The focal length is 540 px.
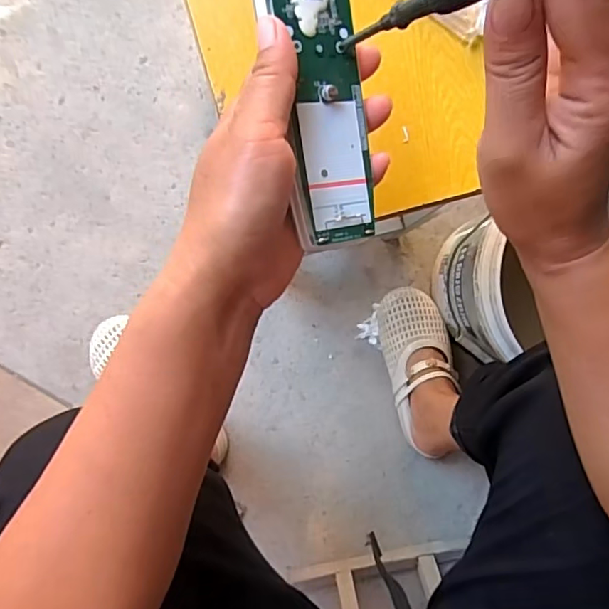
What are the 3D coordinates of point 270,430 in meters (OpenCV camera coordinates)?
(-0.049, 0.190, 0.806)

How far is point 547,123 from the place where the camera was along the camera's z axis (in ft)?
0.66

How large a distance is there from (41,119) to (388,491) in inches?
29.21

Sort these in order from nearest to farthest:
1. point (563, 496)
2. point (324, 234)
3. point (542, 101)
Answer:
point (542, 101) < point (324, 234) < point (563, 496)

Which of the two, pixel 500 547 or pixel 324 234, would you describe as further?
pixel 500 547

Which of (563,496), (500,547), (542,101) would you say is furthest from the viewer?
(500,547)

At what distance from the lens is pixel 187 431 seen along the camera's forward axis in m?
0.25

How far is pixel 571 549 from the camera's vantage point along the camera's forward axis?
0.35m

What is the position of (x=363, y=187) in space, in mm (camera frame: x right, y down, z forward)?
(31, -60, 276)

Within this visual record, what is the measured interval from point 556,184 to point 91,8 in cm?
80.7

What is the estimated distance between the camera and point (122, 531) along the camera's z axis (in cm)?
24.5

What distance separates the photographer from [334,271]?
814 mm

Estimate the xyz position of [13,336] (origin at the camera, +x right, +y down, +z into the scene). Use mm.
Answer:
(-407, 47, 782)

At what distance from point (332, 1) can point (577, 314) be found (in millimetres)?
192

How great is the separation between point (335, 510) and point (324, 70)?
694mm

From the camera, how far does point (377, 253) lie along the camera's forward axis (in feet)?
2.69

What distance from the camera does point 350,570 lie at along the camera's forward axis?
778mm

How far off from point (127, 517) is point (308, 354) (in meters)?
0.57

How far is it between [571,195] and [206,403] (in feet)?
0.61

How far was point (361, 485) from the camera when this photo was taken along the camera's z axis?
2.657 ft

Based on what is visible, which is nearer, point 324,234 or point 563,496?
point 324,234

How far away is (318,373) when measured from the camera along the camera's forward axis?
2.663 ft

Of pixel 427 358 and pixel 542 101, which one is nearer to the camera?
pixel 542 101
